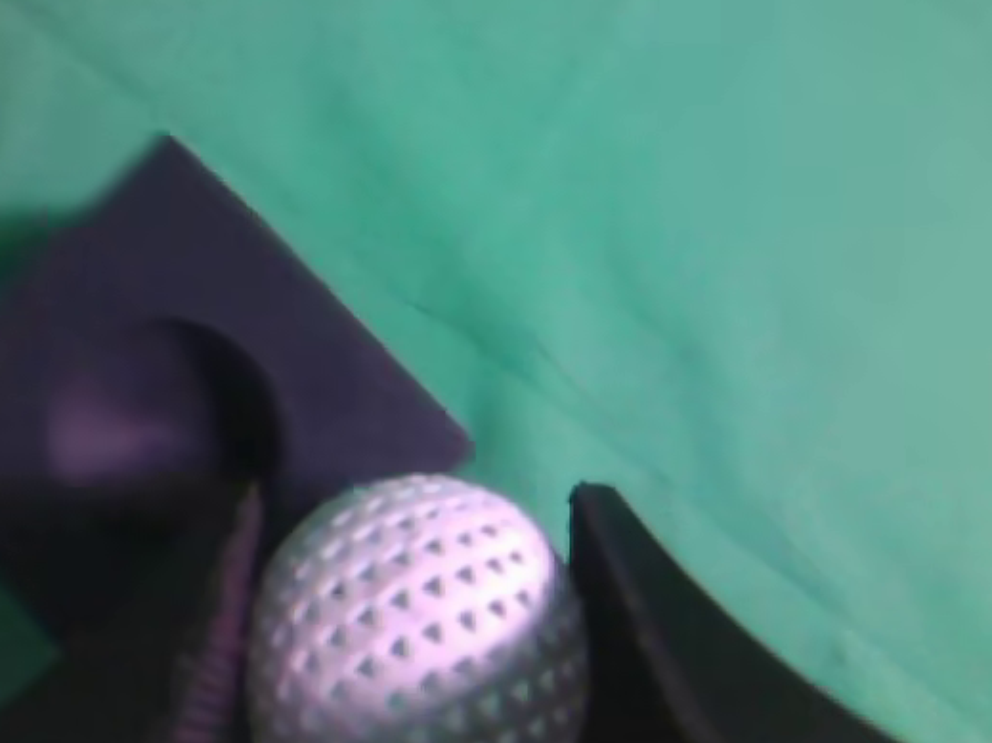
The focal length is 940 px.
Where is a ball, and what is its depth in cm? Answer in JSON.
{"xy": [419, 627], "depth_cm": 9.3}
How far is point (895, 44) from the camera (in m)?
0.265
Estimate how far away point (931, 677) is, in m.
0.245
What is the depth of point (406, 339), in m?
0.260
